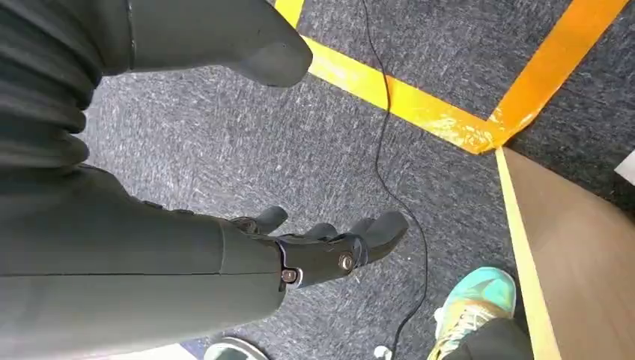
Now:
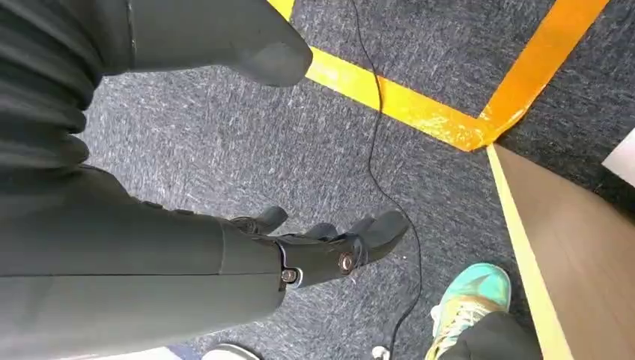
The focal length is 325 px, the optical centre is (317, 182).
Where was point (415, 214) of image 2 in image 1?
[422, 215]
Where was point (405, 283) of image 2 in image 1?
[409, 284]
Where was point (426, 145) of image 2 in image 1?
[434, 146]
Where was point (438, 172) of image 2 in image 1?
[445, 174]
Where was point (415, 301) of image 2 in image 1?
[419, 302]
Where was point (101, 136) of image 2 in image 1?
[113, 129]
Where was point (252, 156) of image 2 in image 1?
[259, 153]
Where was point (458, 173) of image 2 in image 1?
[466, 175]
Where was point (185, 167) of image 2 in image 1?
[193, 162]
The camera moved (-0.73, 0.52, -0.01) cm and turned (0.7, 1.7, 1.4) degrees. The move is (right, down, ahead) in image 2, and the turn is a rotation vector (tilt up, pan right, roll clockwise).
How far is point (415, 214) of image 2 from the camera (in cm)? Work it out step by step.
In image 1: (422, 215)
Lens distortion: small
Corrected for the turn = (422, 215) rotated by (-0.7, -1.7, -1.4) degrees = (412, 216)
Parallax in x = 412 − 415 = -3 px, too small to triangulate
Estimated depth ≈ 69.4 cm
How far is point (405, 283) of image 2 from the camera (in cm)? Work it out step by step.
In image 1: (409, 284)
Lens distortion: small
Corrected for the turn = (409, 284) rotated by (-0.7, -1.7, -1.4) degrees = (401, 285)
Parallax in x = 401 − 405 = -4 px, too small to triangulate
Estimated depth ≈ 76.0 cm
